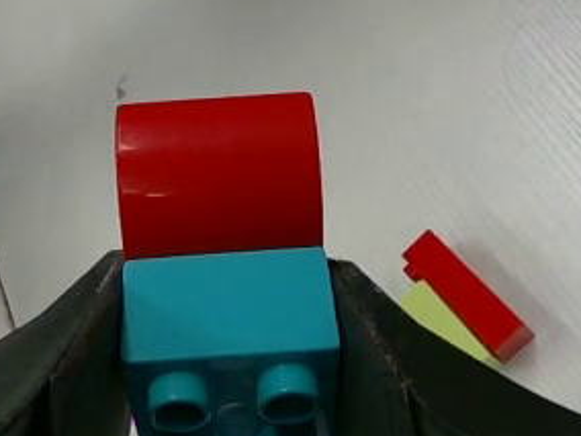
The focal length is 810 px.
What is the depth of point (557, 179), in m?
0.403
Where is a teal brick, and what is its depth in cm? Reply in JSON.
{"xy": [228, 338], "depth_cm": 11.6}
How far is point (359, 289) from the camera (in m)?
0.123
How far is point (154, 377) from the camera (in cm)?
11.6
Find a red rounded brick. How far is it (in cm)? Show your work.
Pixel: (215, 170)
Edge pixels: (116, 181), (321, 168)
Size in the image = sqrt((321 - 116)**2 + (181 - 168)**2) = 205 px
True size ~ 3.2 cm
Distance = focal length * true size / size in the image = 810 * 3.2 / 205 = 12.6 cm
